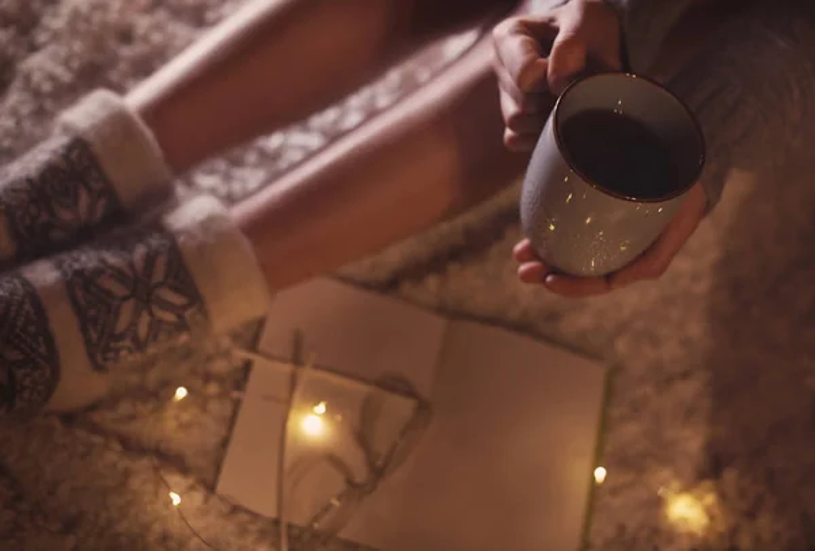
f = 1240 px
Operator: Before the grasp: does the ceramic mug at (594, 208) fit within a 6 inches grip aperture?
Robot: Yes
